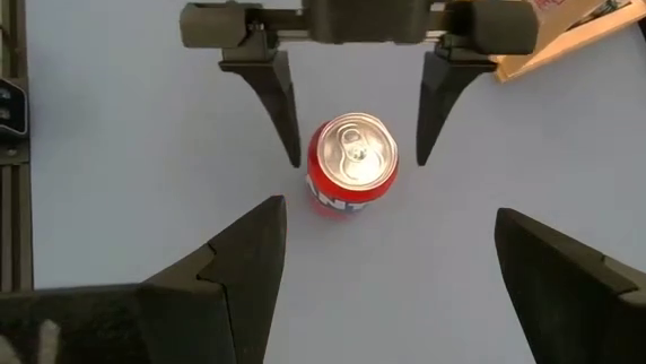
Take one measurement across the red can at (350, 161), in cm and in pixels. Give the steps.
True span ~ 6.0 cm
Opposite edges: (327, 122), (373, 200)
Span in the image = sqrt((373 - 327)**2 + (200 - 122)**2) = 91 px
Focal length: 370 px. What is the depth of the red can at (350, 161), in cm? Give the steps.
Distance from the camera = focal length * true span / span in the image = 370 * 6.0 / 91 = 24.4 cm
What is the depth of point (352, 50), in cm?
40.3
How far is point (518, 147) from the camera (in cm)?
41.3
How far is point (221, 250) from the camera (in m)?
0.066
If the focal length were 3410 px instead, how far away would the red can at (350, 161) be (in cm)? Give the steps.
Distance from the camera = focal length * true span / span in the image = 3410 * 6.0 / 91 = 224.8 cm
